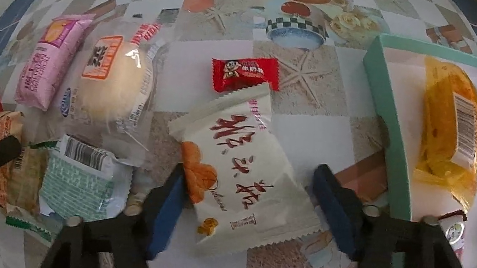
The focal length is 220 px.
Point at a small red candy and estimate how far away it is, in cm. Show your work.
Position in the image: (246, 74)
Endpoints: (212, 75), (279, 74)
Size in pixels = sqrt((279 - 212)**2 + (75 - 74)**2) = 67 px
Physical size ~ 4.3 cm
Distance = focal length * physical size / size in pixels = 220 * 4.3 / 67 = 14.1 cm
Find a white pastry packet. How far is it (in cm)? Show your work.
Position in the image: (242, 174)
Endpoints: (188, 185), (287, 158)
Size in pixels = sqrt((287 - 188)**2 + (185 - 158)**2) = 103 px
Physical size ~ 5.2 cm
Distance = focal length * physical size / size in pixels = 220 * 5.2 / 103 = 11.1 cm
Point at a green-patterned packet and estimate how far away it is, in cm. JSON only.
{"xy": [78, 178], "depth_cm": 9.3}
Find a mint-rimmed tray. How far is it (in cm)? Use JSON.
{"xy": [385, 106], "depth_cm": 12.2}
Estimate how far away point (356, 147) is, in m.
0.128
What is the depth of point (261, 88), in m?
0.128
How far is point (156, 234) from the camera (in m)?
0.067
